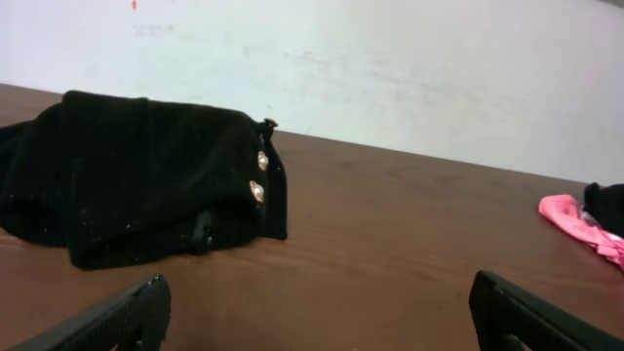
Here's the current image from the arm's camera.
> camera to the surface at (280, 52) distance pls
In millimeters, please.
Around 546mm.
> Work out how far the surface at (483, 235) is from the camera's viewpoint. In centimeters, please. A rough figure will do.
Roughly 47cm.
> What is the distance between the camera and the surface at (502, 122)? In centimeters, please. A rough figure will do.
Around 67cm.
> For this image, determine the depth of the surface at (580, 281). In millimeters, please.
I'd say 427mm.
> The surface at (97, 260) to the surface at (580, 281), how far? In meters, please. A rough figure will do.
Roughly 0.57m in a straight line.
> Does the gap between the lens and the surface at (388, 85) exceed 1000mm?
no
